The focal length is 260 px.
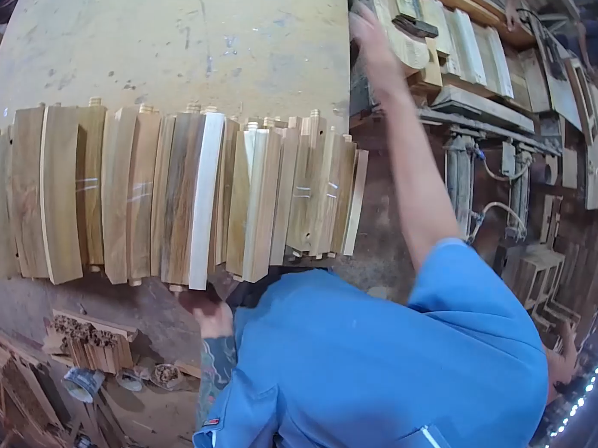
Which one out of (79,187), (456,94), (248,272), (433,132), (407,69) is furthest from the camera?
(433,132)

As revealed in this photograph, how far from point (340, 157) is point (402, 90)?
0.607ft

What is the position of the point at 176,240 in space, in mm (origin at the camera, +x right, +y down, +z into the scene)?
(-148, 21, 297)

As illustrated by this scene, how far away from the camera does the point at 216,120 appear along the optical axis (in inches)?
11.00

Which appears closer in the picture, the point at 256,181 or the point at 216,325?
the point at 256,181

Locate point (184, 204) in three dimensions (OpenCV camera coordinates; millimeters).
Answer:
(-136, -24, 294)

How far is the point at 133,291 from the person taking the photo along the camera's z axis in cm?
136.0

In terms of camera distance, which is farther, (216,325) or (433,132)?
(433,132)

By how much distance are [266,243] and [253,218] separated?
52 millimetres

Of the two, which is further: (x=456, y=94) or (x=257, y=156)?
(x=456, y=94)

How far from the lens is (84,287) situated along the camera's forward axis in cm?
129.5

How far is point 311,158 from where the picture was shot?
1.312ft

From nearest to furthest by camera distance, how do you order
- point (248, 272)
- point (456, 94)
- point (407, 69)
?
1. point (248, 272)
2. point (407, 69)
3. point (456, 94)

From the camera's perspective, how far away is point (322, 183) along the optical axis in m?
0.43

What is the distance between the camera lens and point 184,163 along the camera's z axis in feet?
0.94

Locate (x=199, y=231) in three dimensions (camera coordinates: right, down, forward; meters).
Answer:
(-0.116, 0.010, 0.293)

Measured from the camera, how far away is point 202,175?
28.3cm

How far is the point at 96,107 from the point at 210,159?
17.8 cm

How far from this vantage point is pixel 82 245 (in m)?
0.26

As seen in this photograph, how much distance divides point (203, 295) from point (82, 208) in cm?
25.2

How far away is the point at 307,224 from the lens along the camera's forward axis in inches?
16.49

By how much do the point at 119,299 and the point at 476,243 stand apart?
250.2 cm

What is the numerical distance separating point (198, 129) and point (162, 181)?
0.08 m
